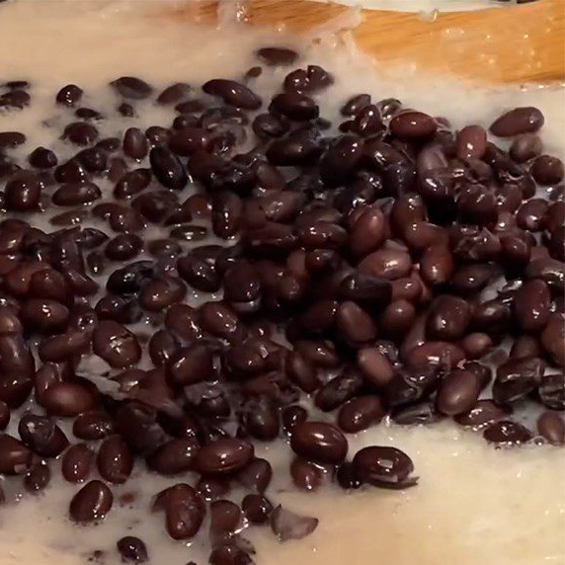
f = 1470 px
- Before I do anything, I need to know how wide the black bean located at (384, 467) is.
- 0.3 inches
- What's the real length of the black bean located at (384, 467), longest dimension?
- 0.6 inches
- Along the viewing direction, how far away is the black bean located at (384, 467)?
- 12.4 inches
